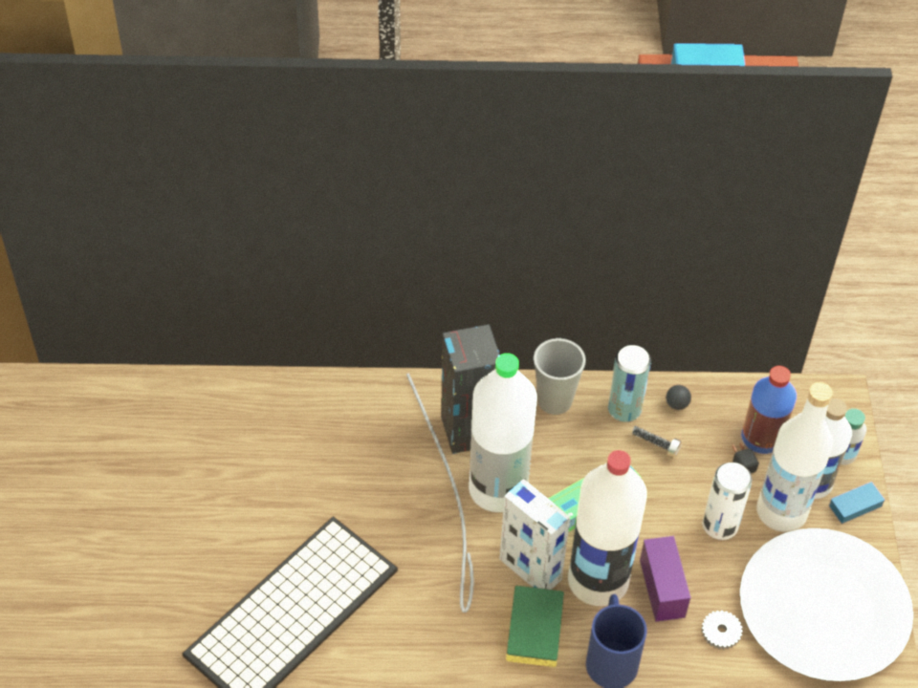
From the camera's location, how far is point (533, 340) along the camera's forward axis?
10.054 feet

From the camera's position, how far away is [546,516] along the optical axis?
2260 mm

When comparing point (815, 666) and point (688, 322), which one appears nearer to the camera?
point (815, 666)

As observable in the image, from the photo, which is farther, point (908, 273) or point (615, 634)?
point (908, 273)

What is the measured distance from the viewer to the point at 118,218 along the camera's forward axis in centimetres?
280.0

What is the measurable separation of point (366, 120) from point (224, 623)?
0.821m

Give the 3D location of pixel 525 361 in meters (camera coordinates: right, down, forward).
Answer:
(0.125, 0.033, 3.115)

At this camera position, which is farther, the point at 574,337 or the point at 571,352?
the point at 574,337

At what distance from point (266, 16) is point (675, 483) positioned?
162.8cm

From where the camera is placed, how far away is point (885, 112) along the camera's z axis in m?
4.196

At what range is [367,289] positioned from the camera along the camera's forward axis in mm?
2947

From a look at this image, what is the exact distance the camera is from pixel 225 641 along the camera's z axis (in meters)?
2.307

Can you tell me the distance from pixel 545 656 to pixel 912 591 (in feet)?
4.349

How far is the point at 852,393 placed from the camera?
2.613 metres

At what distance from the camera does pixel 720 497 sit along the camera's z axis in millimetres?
2358

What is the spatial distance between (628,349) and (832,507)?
384 mm

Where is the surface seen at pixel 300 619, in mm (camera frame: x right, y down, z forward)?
(-222, 388, 2330)
